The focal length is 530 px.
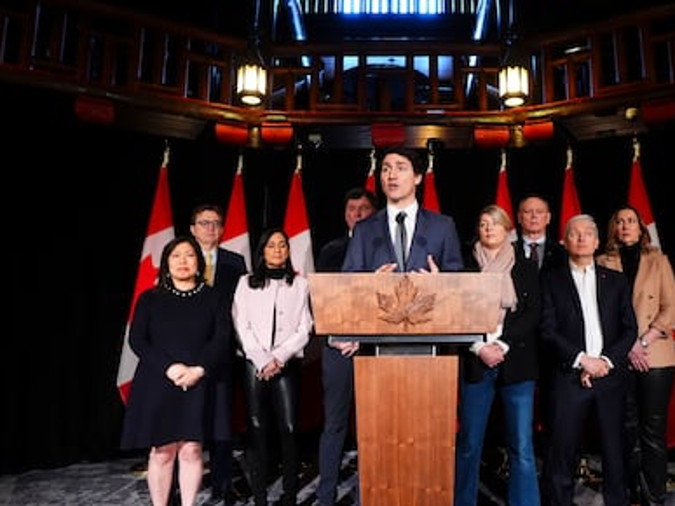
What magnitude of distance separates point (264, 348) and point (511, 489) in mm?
1416

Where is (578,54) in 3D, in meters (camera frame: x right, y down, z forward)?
(1.97, -1.62, 4.13)

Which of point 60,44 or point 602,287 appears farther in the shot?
point 60,44

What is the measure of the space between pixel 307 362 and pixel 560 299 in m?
2.21

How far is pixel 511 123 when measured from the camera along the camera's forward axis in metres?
4.27

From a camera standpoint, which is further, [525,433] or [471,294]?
[525,433]

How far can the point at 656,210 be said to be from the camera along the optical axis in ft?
13.7

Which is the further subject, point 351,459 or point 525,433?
point 351,459

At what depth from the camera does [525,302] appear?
244 cm

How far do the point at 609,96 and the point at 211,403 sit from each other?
360 centimetres

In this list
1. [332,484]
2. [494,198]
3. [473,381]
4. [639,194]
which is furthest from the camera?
[494,198]

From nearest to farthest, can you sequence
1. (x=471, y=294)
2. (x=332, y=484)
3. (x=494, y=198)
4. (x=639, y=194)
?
(x=471, y=294)
(x=332, y=484)
(x=639, y=194)
(x=494, y=198)

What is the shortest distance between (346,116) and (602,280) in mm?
2610

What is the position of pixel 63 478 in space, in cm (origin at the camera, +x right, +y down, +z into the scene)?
(-187, 155, 384)

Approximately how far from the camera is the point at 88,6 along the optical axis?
13.5 ft

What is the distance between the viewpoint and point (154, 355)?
2611mm

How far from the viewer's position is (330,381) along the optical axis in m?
2.99

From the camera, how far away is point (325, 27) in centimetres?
728

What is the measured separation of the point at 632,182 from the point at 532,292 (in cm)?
215

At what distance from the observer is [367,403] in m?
1.51

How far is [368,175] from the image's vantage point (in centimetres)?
473

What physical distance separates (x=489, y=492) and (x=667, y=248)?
2.45 m

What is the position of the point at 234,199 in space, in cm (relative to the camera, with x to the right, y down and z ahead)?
(-83, -44, 436)
